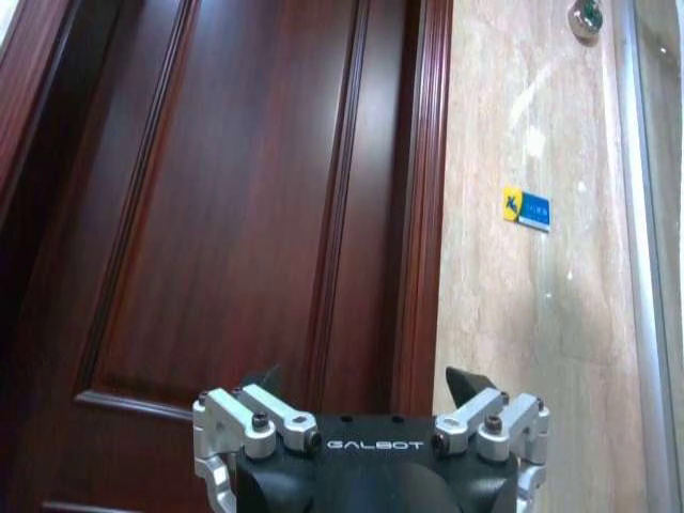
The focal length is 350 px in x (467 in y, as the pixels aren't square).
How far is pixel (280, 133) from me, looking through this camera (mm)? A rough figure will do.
815 millimetres.
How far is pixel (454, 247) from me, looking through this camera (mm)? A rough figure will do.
734 millimetres.
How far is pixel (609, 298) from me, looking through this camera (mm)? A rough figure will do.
792 millimetres.
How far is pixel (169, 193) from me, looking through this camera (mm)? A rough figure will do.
726 millimetres.
